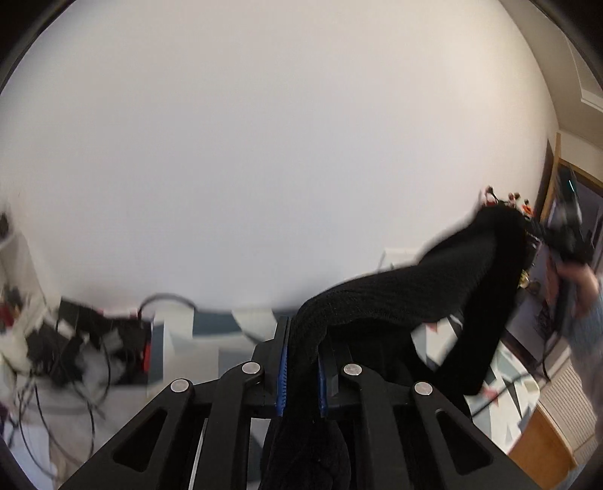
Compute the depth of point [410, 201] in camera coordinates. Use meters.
0.461 m
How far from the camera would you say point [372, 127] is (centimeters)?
34.4 cm
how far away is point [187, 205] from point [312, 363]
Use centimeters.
34.4 cm
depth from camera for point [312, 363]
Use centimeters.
8.1 cm
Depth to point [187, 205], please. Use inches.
13.4 in
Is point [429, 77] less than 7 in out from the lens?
no
